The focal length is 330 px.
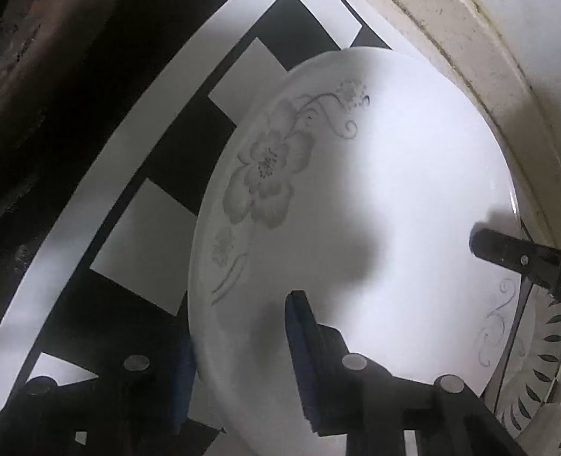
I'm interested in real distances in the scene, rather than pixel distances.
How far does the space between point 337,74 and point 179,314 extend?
0.114m

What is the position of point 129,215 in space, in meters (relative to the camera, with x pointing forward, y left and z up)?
(0.103, 0.051, 0.004)

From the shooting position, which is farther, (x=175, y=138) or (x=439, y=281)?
(x=439, y=281)

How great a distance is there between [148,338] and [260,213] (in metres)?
0.062

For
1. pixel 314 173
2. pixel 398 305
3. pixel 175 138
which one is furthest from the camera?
pixel 398 305

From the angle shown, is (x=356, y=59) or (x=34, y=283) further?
(x=356, y=59)

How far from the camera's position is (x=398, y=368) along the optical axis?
16.0 cm

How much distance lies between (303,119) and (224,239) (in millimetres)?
56

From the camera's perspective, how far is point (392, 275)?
0.162 meters

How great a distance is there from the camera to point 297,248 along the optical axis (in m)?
0.131

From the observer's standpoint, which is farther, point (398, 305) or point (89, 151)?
point (398, 305)

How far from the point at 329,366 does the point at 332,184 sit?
0.269 feet

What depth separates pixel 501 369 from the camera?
21.8 cm

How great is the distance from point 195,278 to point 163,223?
28 millimetres

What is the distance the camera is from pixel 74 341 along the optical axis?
94mm

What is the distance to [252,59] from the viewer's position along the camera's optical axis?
122 millimetres

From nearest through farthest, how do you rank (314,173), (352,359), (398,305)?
(352,359) → (314,173) → (398,305)

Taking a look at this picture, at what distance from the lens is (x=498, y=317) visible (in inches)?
6.65

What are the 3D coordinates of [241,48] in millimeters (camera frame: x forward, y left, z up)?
(119, 14, 73)

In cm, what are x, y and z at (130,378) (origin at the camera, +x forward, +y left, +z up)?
(6.9, 3.6, -3.8)

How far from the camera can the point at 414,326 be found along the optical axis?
0.546 ft

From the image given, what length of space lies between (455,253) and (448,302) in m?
0.029

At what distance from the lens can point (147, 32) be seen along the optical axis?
0.100 m
